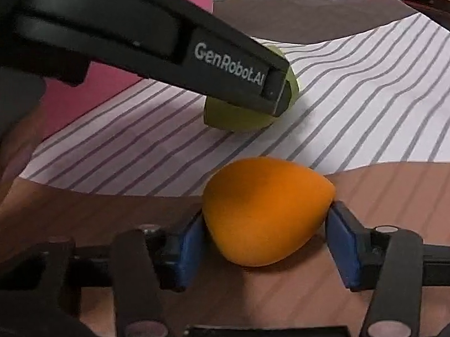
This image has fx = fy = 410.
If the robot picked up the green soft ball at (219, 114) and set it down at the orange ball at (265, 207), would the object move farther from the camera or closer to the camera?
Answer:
closer
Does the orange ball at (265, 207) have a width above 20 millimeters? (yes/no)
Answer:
yes
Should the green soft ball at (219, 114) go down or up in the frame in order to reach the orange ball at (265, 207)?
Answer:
down
